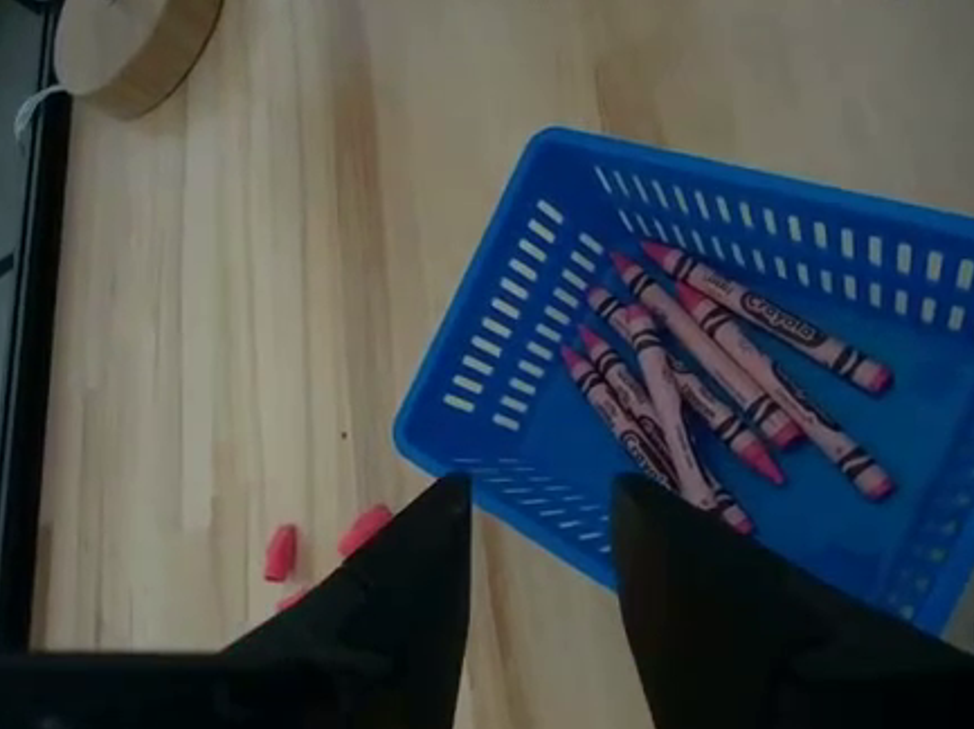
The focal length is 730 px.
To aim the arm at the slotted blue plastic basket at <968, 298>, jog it 11 cm to the right and 1 cm up.
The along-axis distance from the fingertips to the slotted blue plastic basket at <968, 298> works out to 8 cm.
